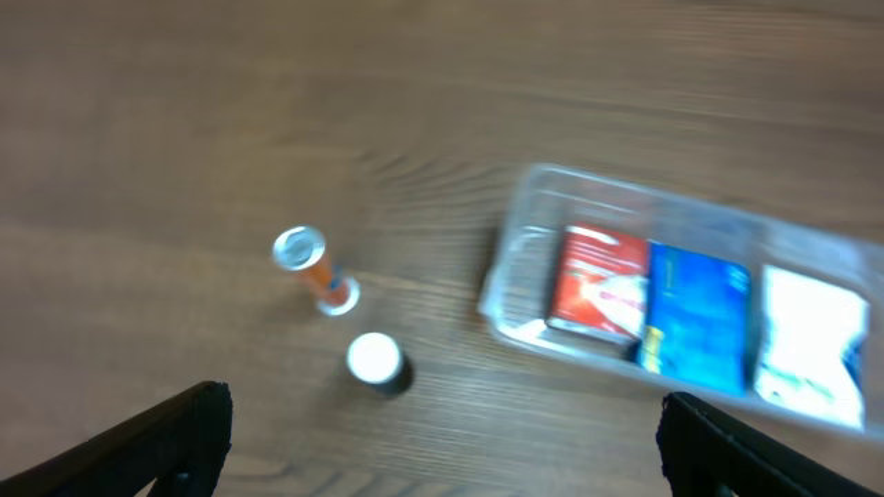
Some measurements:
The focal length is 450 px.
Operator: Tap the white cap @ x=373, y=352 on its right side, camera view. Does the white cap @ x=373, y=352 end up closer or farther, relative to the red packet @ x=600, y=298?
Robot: farther
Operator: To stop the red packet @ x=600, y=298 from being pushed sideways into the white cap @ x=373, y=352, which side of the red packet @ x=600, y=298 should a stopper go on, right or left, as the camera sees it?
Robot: left
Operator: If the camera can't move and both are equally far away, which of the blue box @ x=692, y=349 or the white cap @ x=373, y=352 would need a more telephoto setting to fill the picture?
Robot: the white cap
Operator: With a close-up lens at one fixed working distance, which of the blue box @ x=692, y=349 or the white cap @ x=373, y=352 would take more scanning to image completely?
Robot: the blue box
